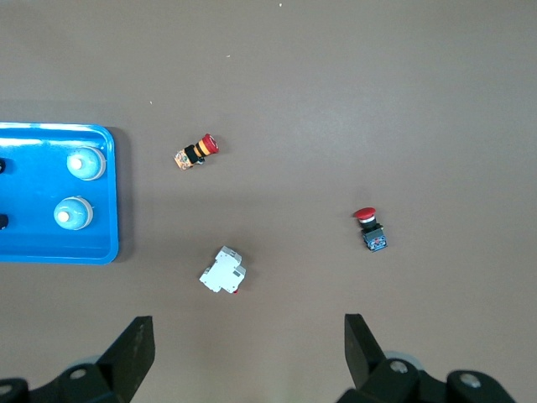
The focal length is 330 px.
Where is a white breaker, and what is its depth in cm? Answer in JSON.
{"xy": [223, 274], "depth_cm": 61.4}
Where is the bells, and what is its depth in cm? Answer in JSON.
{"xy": [70, 214], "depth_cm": 59.6}
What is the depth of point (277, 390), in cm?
68.6
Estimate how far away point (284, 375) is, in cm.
68.0
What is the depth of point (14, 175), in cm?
62.5
